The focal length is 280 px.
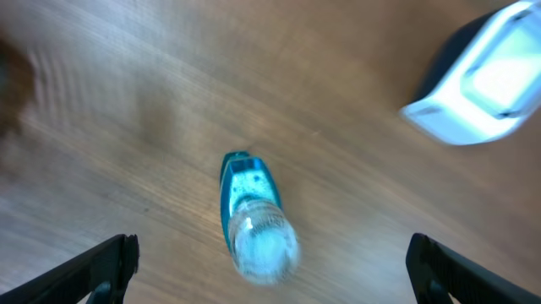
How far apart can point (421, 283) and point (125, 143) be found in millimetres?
279

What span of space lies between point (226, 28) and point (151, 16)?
0.248 feet

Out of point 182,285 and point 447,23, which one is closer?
point 182,285

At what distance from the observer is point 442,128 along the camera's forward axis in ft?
1.013

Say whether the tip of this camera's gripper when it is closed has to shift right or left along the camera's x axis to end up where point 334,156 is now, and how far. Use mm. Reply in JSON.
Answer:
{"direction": "right", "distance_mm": 74}

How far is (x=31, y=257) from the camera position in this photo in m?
0.267

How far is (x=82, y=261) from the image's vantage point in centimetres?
7.3

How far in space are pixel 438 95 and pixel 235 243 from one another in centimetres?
25.2

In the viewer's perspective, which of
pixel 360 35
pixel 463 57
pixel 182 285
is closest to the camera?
pixel 463 57

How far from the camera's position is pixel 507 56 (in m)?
0.255

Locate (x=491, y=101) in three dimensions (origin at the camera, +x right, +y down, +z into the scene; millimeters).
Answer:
(218, -50, 268)

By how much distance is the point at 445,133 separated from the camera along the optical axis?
31.2cm

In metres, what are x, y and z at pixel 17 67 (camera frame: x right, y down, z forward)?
(-0.242, -0.081, 0.259)

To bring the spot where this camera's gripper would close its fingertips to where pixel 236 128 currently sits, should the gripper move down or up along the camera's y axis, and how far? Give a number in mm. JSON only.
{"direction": "up", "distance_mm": 59}

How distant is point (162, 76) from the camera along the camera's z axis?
0.281 m

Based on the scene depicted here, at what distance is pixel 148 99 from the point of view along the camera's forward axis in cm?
28.0

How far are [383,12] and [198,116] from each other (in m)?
0.246

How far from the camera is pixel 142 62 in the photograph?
0.911 feet

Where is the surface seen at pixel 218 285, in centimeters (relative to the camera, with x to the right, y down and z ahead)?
(-5.8, 14.6, 30.0)

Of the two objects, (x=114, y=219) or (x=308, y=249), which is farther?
(x=308, y=249)

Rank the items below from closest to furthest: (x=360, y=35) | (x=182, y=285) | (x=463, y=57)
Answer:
(x=463, y=57) → (x=182, y=285) → (x=360, y=35)

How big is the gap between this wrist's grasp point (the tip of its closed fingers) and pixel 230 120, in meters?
0.215

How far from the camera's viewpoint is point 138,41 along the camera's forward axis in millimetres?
276

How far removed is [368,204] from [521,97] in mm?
185

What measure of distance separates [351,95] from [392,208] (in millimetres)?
145

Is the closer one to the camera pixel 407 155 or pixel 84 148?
pixel 84 148

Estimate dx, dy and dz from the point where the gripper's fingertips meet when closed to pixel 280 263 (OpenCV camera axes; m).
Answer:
(0.005, 0.018, 0.032)
